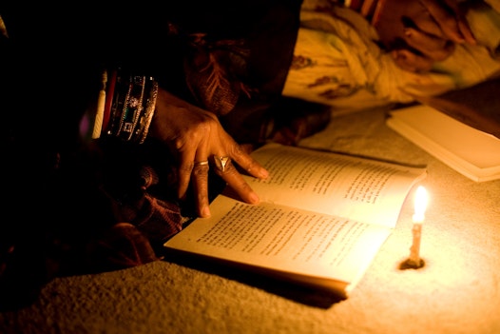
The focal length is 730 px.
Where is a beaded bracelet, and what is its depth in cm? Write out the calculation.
Pixel: (129, 107)
Edge pixels: (124, 140), (135, 75)
Size in the image = √((135 − 124)² + (140 − 75)²) = 66 px
Physical size ≈ 6.4 cm
Depth = focal length × physical size ÷ size in the image = 730 × 6.4 ÷ 66 = 70.8 cm
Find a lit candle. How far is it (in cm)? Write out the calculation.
Pixel: (417, 225)
Edge pixels: (413, 265), (421, 186)
Size in the image = √((421 − 413)² + (265 − 186)²) = 79 px
Physical size ≈ 6.7 cm
Depth = focal length × physical size ÷ size in the image = 730 × 6.7 ÷ 79 = 61.9 cm
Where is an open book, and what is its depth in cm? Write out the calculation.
Pixel: (305, 218)
Edge pixels: (166, 248), (425, 174)
Size in the image = √((425 − 166)² + (248 − 174)²) = 269 px
Physical size ≈ 25.1 cm
Depth = focal length × physical size ÷ size in the image = 730 × 25.1 ÷ 269 = 68.1 cm
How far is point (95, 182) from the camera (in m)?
0.672
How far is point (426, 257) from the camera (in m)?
0.656
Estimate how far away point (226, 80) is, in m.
0.788
